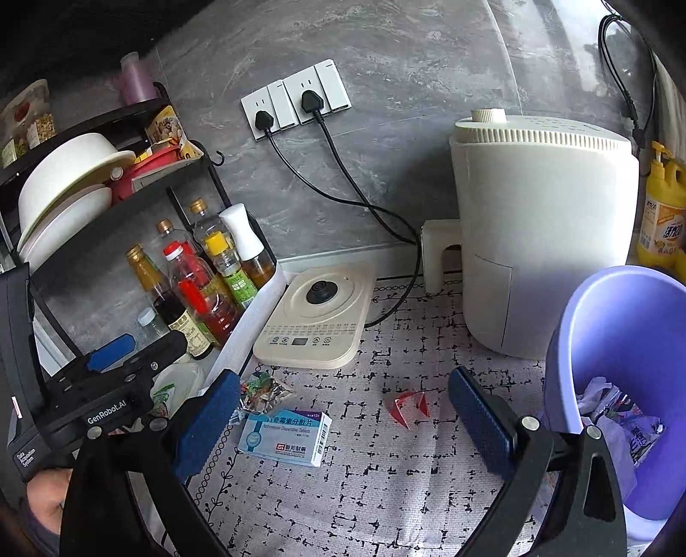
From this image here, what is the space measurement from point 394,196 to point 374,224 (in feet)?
0.21

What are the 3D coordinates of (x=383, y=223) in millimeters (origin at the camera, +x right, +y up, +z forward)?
(69, 119, 430)

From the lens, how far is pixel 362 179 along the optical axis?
1.320ft

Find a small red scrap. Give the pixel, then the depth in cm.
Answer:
[398,414], 25.6 cm

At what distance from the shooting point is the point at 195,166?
0.38 meters

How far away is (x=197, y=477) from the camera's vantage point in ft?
0.83

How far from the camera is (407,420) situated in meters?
0.26

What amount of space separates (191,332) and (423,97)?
1.806ft

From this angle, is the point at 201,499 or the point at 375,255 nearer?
the point at 201,499

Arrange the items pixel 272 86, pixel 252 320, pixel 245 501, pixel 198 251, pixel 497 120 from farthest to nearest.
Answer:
pixel 198 251, pixel 252 320, pixel 272 86, pixel 245 501, pixel 497 120

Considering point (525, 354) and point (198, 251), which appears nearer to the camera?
point (525, 354)

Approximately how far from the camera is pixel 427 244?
0.33m

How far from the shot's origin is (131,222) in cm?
40.5

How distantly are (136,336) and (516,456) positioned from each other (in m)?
0.60

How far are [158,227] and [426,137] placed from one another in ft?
1.70

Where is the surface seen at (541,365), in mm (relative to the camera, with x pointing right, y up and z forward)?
(239, -86, 242)

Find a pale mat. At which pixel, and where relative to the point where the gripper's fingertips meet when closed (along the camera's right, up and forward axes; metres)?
(386, 479), offset (0.043, -0.150, 0.086)

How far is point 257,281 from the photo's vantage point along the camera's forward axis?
0.50 meters

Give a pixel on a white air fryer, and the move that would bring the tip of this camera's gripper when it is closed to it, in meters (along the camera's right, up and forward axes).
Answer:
[540, 232], offset (0.157, 0.086, 0.034)

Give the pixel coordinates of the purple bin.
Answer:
(621,343)

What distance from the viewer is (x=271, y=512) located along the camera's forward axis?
208 mm
